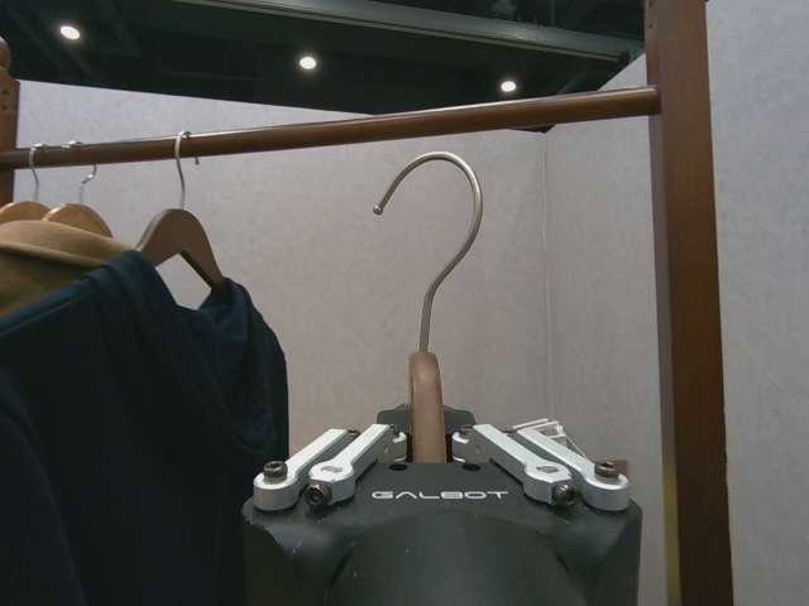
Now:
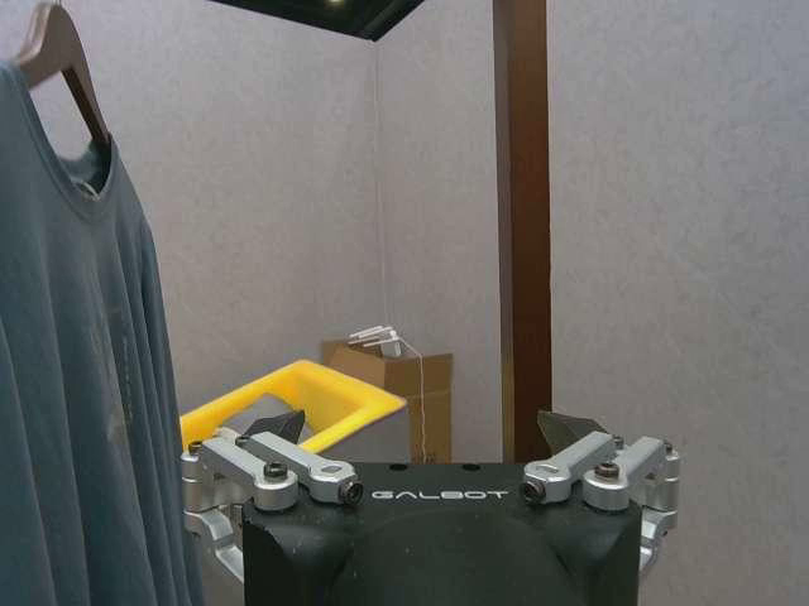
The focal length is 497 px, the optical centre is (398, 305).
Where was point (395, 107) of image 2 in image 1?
[564, 196]
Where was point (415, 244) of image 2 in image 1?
[584, 334]
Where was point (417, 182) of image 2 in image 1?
[587, 270]
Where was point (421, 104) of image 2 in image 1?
[592, 192]
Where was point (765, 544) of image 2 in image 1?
out of view
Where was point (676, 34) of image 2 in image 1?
out of view
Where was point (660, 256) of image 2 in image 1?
out of view
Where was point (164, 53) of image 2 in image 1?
[353, 165]
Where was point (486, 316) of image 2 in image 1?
[667, 422]
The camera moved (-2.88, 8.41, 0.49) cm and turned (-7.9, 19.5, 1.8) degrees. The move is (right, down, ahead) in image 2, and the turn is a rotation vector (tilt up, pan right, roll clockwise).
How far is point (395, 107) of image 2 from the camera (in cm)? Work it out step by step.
Match in image 1: (564, 196)
Lens distortion: small
Without the rotation = (564, 196) rotated by (7.9, -19.5, -1.8) degrees = (387, 126)
Parallax in y = 126 - 107 = 19 px
Pixels from centre = 126 - 305 = -179 px
Depth = (focal length * move down - pixels from centre * move ahead) / parallax = (497 * 8.41 - (-179) * 0.49) / 19 = (4179.77 - (-87.71)) / 19 = 4267.48 / 19 = 224.6 cm
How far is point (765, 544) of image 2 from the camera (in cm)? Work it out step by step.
Match in image 1: out of view, so can't triangulate
Depth by eye ~ 105.9 cm
